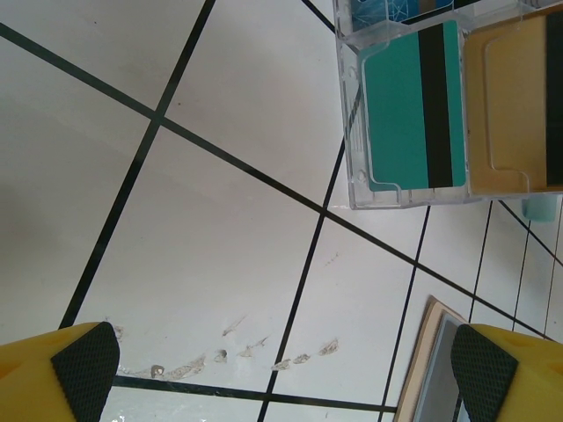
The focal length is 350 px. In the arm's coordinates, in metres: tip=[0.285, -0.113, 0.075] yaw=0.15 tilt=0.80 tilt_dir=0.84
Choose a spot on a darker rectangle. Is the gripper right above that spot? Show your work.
Darker rectangle: pixel (431, 37)
Where the gripper would land: (184, 296)
Gap right in the picture: about 0.114 m
Gap up in the picture: about 0.128 m
Picture right, in the arm's axes = (cos(yaw), sin(yaw)) = (cos(0.15), sin(0.15)) = (0.989, 0.149)
Picture up, in the arm's axes = (-sin(yaw), cos(yaw)) = (-0.149, 0.989)
Move = gap right * picture right + gap up * picture up = 0.114 * (0.989, 0.149) + 0.128 * (-0.149, 0.989) = (0.094, 0.144) m
Goal = tip + move = (0.285, -0.113) + (0.094, 0.144) = (0.379, 0.031) m
Length of the move = sqrt(0.094^2 + 0.144^2) = 0.172 m
Lined up (within 0.02 m)? 0.172 >= 0.02, so no
